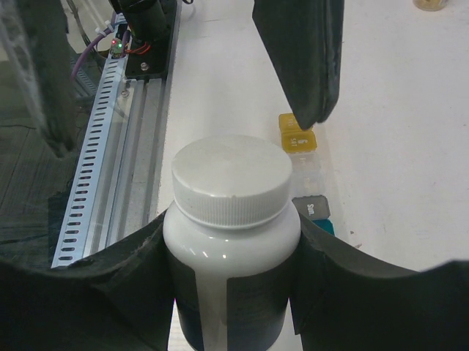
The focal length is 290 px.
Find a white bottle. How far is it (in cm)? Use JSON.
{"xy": [231, 224], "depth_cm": 8.5}
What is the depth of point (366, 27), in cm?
45.6
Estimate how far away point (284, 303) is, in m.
0.108
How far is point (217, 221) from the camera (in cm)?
8.5
